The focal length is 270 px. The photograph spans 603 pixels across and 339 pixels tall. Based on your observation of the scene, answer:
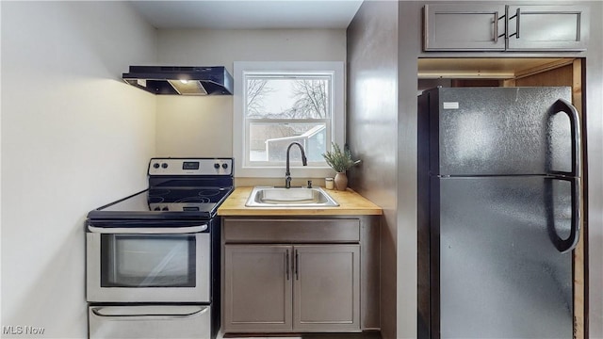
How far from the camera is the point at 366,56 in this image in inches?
74.5

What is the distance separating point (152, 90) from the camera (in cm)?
227

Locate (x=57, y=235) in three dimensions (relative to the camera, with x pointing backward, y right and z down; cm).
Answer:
(-132, -118, 32)

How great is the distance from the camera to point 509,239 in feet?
4.59

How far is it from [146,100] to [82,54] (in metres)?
0.78

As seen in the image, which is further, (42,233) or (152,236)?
(152,236)

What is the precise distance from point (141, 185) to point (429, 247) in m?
2.12

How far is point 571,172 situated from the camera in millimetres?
1332

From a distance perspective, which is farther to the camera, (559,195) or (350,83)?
(350,83)

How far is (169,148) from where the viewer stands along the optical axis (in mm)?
2465

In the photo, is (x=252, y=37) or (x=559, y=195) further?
(x=252, y=37)

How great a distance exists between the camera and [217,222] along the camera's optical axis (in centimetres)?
165

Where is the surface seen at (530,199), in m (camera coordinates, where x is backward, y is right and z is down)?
(-1.38, 1.15, 0.15)

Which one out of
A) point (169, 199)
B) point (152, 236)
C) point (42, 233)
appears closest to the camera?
point (42, 233)

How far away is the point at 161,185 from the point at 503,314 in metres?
2.50

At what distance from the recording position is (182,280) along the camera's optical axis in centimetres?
153

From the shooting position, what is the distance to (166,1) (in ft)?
6.57

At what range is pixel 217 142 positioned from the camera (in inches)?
97.3

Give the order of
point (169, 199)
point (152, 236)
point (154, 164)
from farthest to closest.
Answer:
point (154, 164), point (169, 199), point (152, 236)

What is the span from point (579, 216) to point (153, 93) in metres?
2.95

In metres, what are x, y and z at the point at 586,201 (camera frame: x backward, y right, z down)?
(-1.40, 1.46, 0.17)

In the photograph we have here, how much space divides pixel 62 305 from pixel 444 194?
1996 mm

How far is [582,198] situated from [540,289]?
0.52 meters
